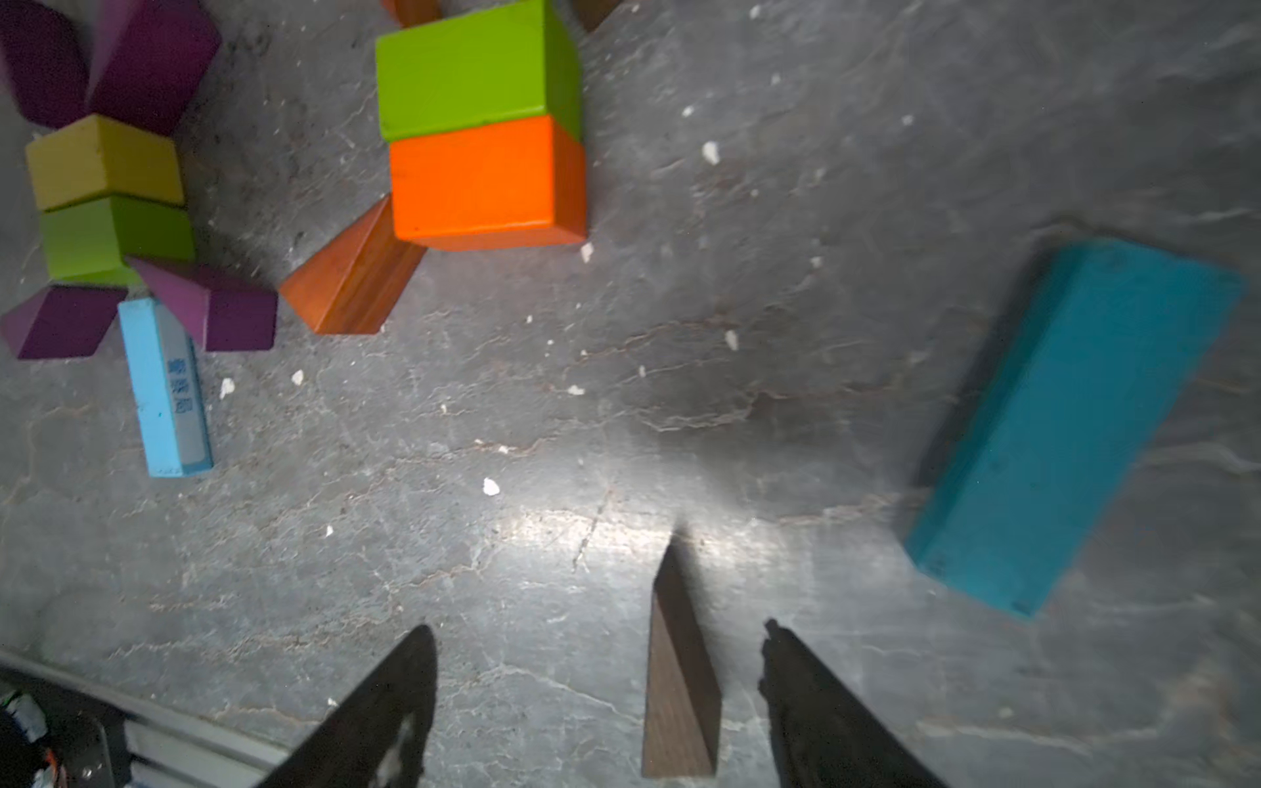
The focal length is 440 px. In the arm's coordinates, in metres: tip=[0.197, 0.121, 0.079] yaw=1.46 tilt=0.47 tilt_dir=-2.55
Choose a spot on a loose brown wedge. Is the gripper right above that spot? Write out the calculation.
Loose brown wedge: pixel (678, 683)
Where the gripper would land: (671, 521)
Gap right in the picture: about 0.008 m
Gap up in the picture: about -0.037 m
Picture right, in the arm's axes = (cos(yaw), sin(yaw)) = (cos(1.46), sin(1.46)) = (0.111, 0.994)
Picture up, in the arm's axes = (-sin(yaw), cos(yaw)) = (-0.994, 0.111)
Move = gap right * picture right + gap up * picture up = 0.008 * (0.111, 0.994) + (-0.037) * (-0.994, 0.111) = (0.038, 0.004) m
Target = tip + move = (0.197, 0.121) + (0.038, 0.004) = (0.235, 0.125) m
Distance to move = sqrt(0.038^2 + 0.004^2) = 0.038 m
Lined up (within 0.02 m)? 0.038 >= 0.02, so no
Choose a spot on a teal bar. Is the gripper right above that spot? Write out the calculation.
Teal bar: pixel (1072, 423)
Where the gripper would land: (671, 521)
Gap right in the picture: about 0.104 m
Gap up in the picture: about 0.042 m
Picture right, in the arm's axes = (cos(yaw), sin(yaw)) = (cos(1.46), sin(1.46)) = (0.111, 0.994)
Picture up, in the arm's axes = (-sin(yaw), cos(yaw)) = (-0.994, 0.111)
Move = gap right * picture right + gap up * picture up = 0.104 * (0.111, 0.994) + 0.042 * (-0.994, 0.111) = (-0.030, 0.108) m
Target = tip + move = (0.197, 0.121) + (-0.030, 0.108) = (0.167, 0.229) m
Distance to move = sqrt((-0.030)^2 + 0.108^2) = 0.112 m
Lined up (within 0.02 m)? 0.112 >= 0.02, so no
